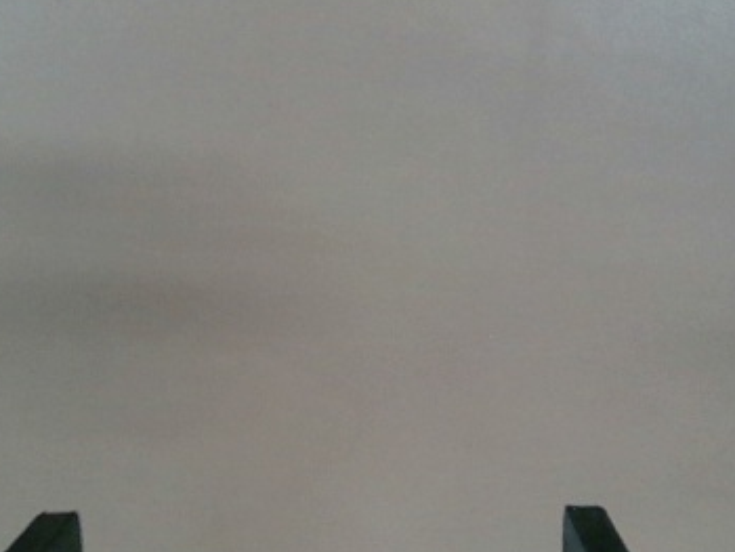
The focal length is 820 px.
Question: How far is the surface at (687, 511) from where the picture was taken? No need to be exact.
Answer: 62 cm.

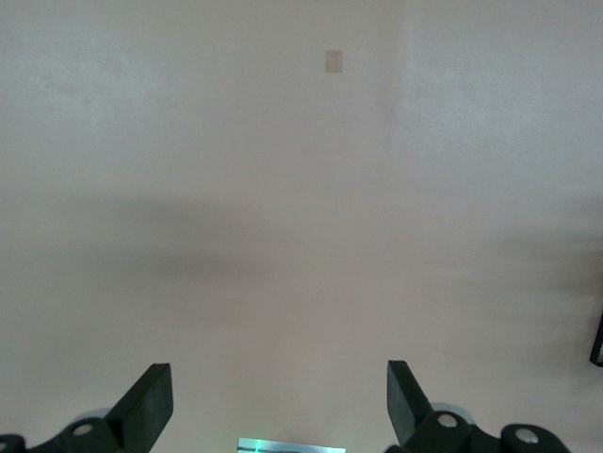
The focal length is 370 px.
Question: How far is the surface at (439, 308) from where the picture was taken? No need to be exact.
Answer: 58 cm.

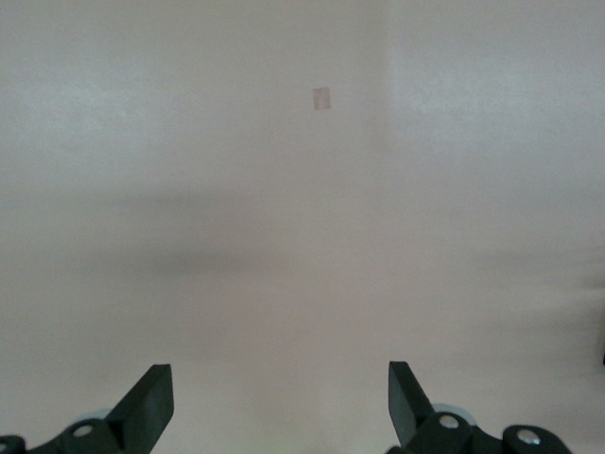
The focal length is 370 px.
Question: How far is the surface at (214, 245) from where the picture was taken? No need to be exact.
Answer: 58 cm.

